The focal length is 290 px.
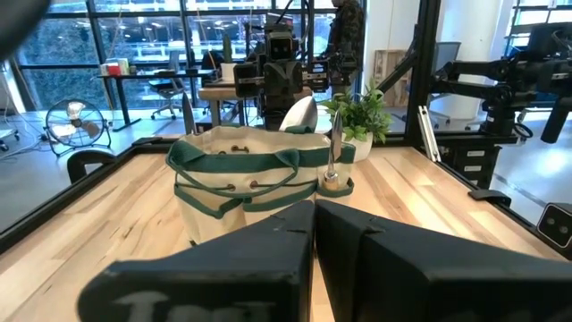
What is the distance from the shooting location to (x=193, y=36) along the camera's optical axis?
447.0 cm

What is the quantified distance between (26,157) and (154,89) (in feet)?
6.351

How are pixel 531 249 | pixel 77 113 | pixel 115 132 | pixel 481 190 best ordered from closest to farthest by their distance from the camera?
1. pixel 531 249
2. pixel 481 190
3. pixel 77 113
4. pixel 115 132

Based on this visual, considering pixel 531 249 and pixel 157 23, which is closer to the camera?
pixel 531 249

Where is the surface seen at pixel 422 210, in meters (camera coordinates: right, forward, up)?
(0.222, 0.475, -0.077)

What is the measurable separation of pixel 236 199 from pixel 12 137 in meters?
5.092

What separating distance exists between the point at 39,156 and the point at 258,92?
13.499ft

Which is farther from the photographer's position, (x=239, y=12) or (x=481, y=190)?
(x=239, y=12)

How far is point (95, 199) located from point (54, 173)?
3.199m

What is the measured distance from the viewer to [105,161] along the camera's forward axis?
653 millimetres

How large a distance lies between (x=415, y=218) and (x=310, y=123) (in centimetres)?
22.4

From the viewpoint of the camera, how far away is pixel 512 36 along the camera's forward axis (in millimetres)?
3853

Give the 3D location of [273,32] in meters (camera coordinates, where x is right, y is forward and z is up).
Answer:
(-0.027, 0.547, 0.249)

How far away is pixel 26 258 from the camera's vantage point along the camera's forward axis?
376 mm

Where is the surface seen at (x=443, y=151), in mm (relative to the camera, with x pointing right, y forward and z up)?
(425, 786, 34)

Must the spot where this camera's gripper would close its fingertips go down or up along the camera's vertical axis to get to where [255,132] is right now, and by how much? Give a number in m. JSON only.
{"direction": "up", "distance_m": 0.061}

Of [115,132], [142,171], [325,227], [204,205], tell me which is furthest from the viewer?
[115,132]

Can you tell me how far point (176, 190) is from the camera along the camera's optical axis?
1.082 ft

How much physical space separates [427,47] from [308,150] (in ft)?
1.802

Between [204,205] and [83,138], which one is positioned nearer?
[204,205]

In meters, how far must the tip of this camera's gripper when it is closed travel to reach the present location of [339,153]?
0.237

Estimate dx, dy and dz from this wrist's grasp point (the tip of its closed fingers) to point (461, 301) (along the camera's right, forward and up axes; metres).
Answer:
(0.011, -0.074, 0.002)

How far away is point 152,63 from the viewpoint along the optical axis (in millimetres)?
4537

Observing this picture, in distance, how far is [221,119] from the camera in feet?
7.341

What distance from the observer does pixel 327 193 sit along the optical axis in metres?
0.334

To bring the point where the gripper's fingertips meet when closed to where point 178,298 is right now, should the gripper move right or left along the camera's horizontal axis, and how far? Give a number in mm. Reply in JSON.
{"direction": "left", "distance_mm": 23}

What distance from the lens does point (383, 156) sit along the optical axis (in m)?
0.718
